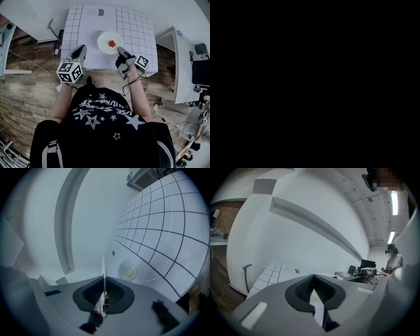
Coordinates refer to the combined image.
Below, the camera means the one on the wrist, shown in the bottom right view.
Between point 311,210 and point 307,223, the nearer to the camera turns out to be point 311,210.
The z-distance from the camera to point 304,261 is 0.656m.
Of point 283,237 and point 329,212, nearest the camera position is point 283,237.
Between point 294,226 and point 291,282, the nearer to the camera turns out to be point 291,282.
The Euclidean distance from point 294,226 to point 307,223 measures 0.180m.
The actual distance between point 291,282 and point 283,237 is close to 0.600m.
